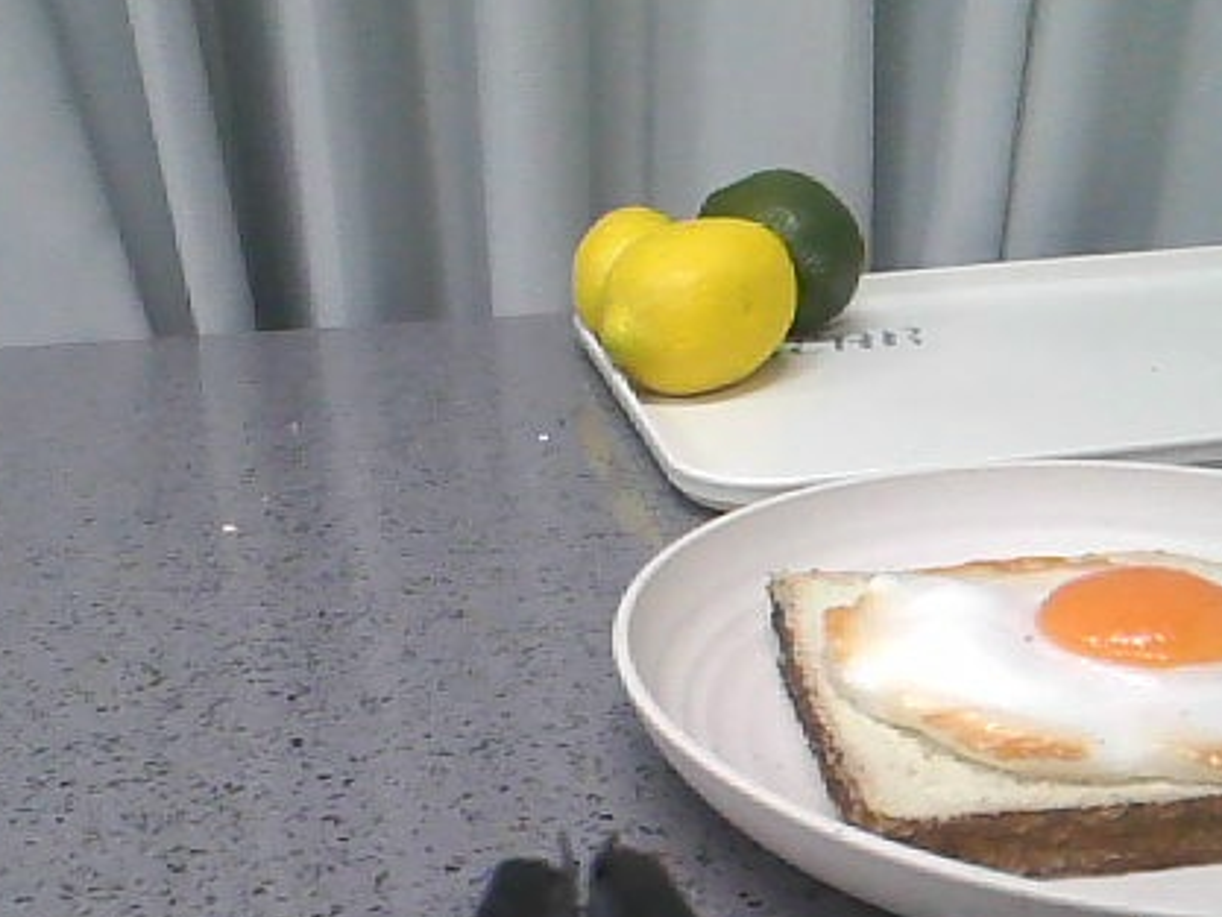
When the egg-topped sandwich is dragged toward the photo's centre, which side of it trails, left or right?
right
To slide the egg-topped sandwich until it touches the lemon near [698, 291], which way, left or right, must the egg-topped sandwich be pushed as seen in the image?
left
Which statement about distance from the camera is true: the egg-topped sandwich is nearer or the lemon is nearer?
the egg-topped sandwich is nearer
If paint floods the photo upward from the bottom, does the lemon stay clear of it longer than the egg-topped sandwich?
yes
